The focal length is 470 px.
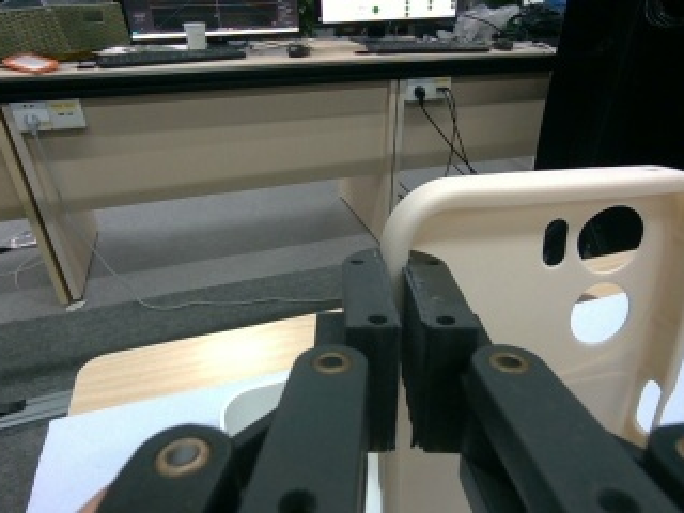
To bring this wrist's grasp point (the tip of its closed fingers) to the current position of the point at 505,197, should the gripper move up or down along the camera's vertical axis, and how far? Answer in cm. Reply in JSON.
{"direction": "up", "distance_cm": 2.4}

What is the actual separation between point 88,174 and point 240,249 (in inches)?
25.77

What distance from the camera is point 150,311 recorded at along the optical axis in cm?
159.1

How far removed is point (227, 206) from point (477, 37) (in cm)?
137.1

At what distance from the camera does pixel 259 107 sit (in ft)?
5.041

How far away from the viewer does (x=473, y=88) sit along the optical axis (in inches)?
68.45

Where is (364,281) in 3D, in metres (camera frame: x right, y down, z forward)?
(0.005, 0.005, 0.096)

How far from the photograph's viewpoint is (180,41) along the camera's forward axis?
5.736 feet

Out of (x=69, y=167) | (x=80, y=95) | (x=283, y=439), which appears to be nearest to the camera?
(x=283, y=439)

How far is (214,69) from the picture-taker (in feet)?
4.438

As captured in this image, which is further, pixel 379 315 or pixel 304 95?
pixel 304 95

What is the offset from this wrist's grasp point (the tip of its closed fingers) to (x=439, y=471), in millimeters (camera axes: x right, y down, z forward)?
(21, 65, 42)

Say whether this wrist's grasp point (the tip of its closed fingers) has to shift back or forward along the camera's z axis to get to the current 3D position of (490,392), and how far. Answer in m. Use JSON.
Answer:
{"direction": "back", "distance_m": 0.050}

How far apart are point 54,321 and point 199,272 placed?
0.504m

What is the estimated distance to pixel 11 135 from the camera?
4.430 ft

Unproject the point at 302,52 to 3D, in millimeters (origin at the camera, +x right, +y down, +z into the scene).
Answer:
(-126, -656, 1489)

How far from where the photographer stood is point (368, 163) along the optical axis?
1.768 m

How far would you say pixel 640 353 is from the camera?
187 millimetres

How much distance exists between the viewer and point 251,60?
141.2 cm

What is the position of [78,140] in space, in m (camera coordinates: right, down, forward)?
(-0.808, -0.357, 1.429)

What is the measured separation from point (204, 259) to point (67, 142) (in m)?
0.655

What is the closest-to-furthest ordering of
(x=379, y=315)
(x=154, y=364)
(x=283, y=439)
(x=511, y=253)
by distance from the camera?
1. (x=283, y=439)
2. (x=379, y=315)
3. (x=511, y=253)
4. (x=154, y=364)

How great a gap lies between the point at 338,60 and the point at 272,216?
97.9cm

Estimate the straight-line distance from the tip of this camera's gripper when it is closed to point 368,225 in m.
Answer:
1.993

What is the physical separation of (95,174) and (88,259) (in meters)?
0.502

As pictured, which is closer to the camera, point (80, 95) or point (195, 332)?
point (80, 95)

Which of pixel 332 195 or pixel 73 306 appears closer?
pixel 73 306
